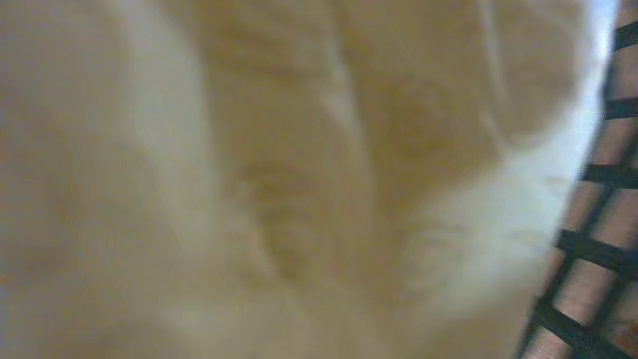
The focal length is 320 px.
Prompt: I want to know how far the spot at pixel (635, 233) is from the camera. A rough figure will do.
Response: 13 centimeters.

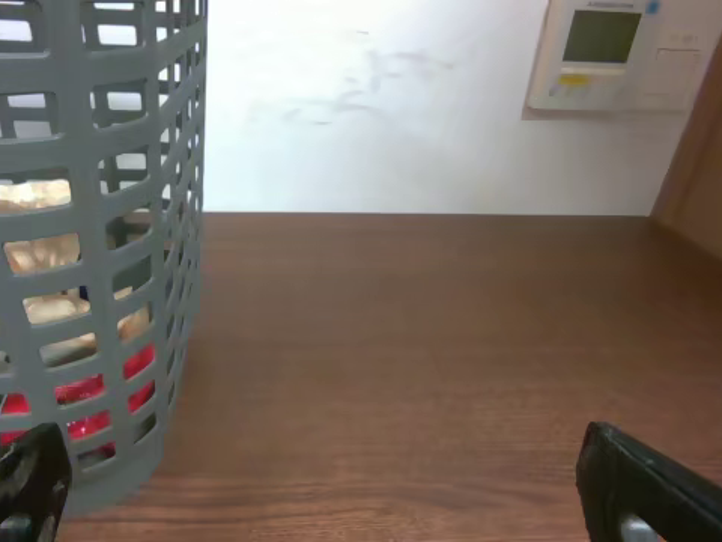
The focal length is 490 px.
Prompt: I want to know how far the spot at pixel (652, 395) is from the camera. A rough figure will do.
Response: 38 centimeters.

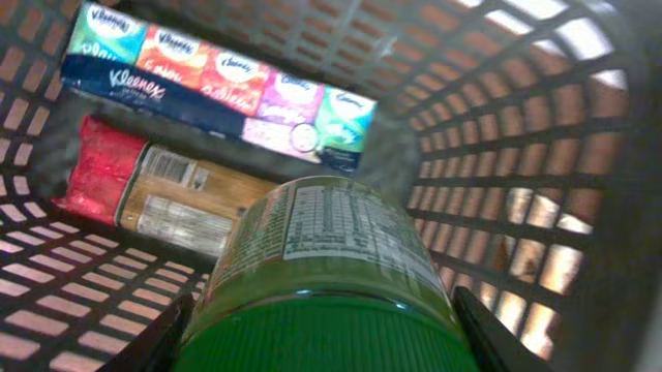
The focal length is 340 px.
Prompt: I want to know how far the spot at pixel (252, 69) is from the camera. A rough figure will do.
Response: 30 centimeters.

